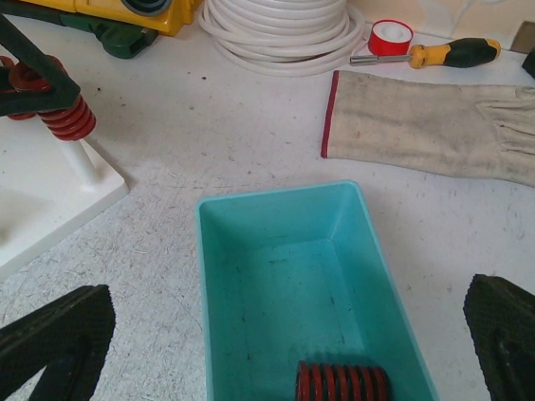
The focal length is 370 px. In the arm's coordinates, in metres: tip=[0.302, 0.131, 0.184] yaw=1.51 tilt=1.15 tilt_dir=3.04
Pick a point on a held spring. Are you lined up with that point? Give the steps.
Held spring: pixel (67, 120)
Going straight down, the gripper lands at: (264, 395)
Error right in the image ≈ -0.131 m
Error up in the image ≈ 0.134 m
Image right, in the arm's axes = (cos(yaw), sin(yaw)) = (cos(1.51), sin(1.51)) = (0.061, 0.998)
Image up, in the arm's axes = (-sin(yaw), cos(yaw)) = (-0.998, 0.061)
Move = error right × image right + error up × image up = -0.131 × (0.061, 0.998) + 0.134 × (-0.998, 0.061) = (-0.142, -0.123) m
New position = tip + move = (0.302, 0.131) + (-0.142, -0.123) = (0.160, 0.008) m
Distance to move = √((-0.142)² + (-0.123)²) = 0.188 m
Lined up (within 0.02 m)? 0.188 ≥ 0.02, so no
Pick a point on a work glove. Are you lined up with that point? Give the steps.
Work glove: pixel (443, 126)
Going straight down, the gripper lands at: (264, 395)
Error right in the image ≈ 0.165 m
Error up in the image ≈ 0.223 m
Image right, in the arm's axes = (cos(yaw), sin(yaw)) = (cos(1.51), sin(1.51)) = (0.061, 0.998)
Image up, in the arm's axes = (-sin(yaw), cos(yaw)) = (-0.998, 0.061)
Move = error right × image right + error up × image up = 0.165 × (0.061, 0.998) + 0.223 × (-0.998, 0.061) = (-0.212, 0.178) m
New position = tip + move = (0.302, 0.131) + (-0.212, 0.178) = (0.090, 0.309) m
Distance to move = √((-0.212)² + 0.178²) = 0.277 m
Lined up (within 0.02 m)? 0.277 ≥ 0.02, so no
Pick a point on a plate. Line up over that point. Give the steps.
Plate: pixel (35, 203)
Going straight down, the gripper lands at: (264, 395)
Error right in the image ≈ -0.185 m
Error up in the image ≈ 0.125 m
Image right, in the arm's axes = (cos(yaw), sin(yaw)) = (cos(1.51), sin(1.51)) = (0.061, 0.998)
Image up, in the arm's axes = (-sin(yaw), cos(yaw)) = (-0.998, 0.061)
Move = error right × image right + error up × image up = -0.185 × (0.061, 0.998) + 0.125 × (-0.998, 0.061) = (-0.136, -0.177) m
New position = tip + move = (0.302, 0.131) + (-0.136, -0.177) = (0.166, -0.046) m
Distance to move = √((-0.136)² + (-0.177)²) = 0.223 m
Already lined up (within 0.02 m)? 0.223 ≥ 0.02, so no
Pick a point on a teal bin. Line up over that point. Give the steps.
Teal bin: pixel (263, 230)
Going straight down, the gripper lands at: (264, 395)
Error right in the image ≈ -0.005 m
Error up in the image ≈ 0.101 m
Image right, in the arm's axes = (cos(yaw), sin(yaw)) = (cos(1.51), sin(1.51)) = (0.061, 0.998)
Image up, in the arm's axes = (-sin(yaw), cos(yaw)) = (-0.998, 0.061)
Move = error right × image right + error up × image up = -0.005 × (0.061, 0.998) + 0.101 × (-0.998, 0.061) = (-0.101, 0.001) m
New position = tip + move = (0.302, 0.131) + (-0.101, 0.001) = (0.201, 0.132) m
Distance to move = √((-0.101)² + 0.001²) = 0.101 m
Already lined up (within 0.02 m)? 0.101 ≥ 0.02, so no
